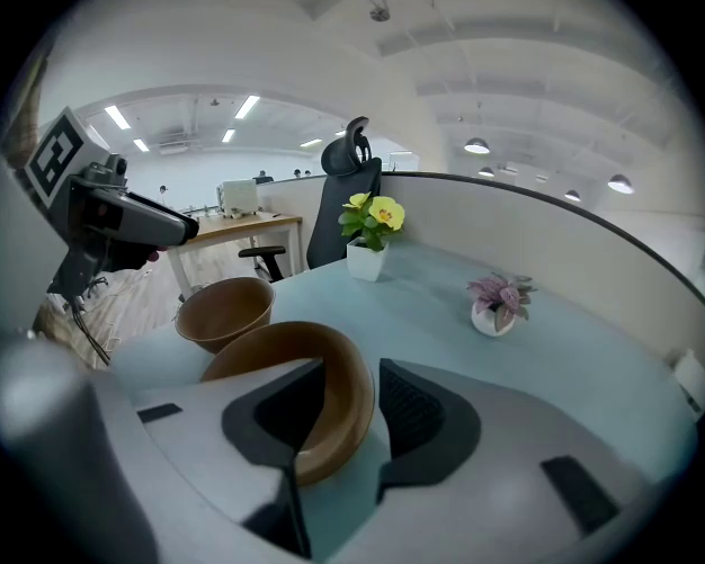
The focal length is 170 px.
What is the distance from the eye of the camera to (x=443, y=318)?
0.775ft

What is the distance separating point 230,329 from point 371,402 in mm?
193

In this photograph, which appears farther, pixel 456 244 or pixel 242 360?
pixel 456 244

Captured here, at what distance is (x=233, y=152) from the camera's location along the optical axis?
3.076 m

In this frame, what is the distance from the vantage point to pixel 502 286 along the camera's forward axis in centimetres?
17.2

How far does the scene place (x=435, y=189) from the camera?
476 millimetres

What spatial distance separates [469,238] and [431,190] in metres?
0.195

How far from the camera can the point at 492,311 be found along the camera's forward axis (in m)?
0.172

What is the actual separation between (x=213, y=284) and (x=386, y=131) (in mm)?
4031

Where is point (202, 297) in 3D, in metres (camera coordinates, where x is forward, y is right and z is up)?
(0.171, -0.188, -0.021)

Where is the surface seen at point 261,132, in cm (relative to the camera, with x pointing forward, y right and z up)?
(321.7, -239.1, 393.1)

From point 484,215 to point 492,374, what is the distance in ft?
1.490

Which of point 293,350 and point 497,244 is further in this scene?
point 497,244

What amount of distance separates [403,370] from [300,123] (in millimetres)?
5650

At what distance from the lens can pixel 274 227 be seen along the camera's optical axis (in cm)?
93.1

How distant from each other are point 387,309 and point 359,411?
0.174 meters

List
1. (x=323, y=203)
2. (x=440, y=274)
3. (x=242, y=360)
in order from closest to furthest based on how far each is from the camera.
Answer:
(x=242, y=360) → (x=440, y=274) → (x=323, y=203)

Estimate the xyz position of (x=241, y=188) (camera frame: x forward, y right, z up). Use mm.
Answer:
(983, -793, 663)

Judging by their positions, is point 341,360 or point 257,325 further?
point 257,325

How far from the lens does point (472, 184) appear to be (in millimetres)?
393

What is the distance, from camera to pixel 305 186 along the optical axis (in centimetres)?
89.5

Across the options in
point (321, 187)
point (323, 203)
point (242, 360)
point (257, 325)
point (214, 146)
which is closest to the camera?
point (242, 360)

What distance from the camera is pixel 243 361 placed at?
0.390ft
